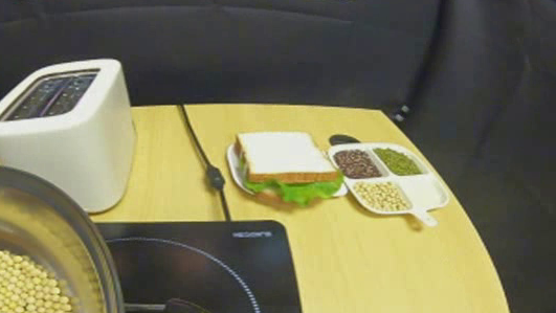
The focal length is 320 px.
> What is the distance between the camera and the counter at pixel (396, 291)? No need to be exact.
30 centimeters
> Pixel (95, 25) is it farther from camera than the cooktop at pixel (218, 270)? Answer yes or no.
Yes
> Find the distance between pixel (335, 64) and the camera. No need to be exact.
73 centimeters
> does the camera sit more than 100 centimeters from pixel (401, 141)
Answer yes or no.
No
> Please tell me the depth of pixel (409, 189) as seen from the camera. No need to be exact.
43 centimeters
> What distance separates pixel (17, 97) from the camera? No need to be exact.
24 centimeters
